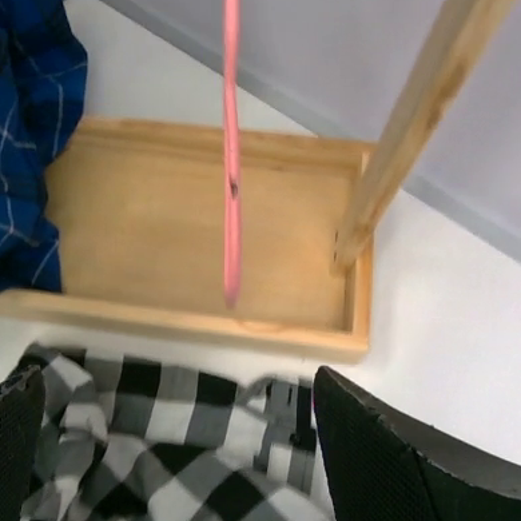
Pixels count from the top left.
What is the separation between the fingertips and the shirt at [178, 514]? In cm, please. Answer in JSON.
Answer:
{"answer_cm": 32.9}
